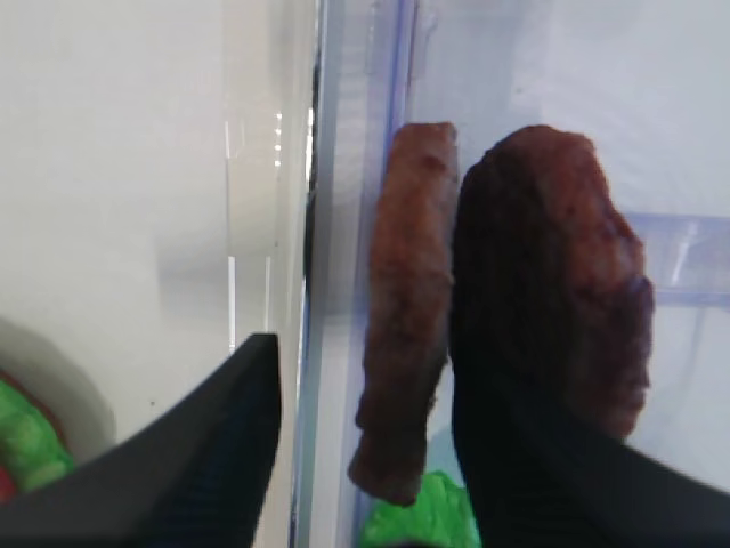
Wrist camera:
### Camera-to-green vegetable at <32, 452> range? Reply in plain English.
Looks like 168 mm.

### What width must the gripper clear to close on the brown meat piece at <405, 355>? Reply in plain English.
Somewhere near 15 mm.

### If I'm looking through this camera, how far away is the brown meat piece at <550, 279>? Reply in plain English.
I'd say 112 mm.

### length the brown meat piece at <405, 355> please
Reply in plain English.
close to 83 mm

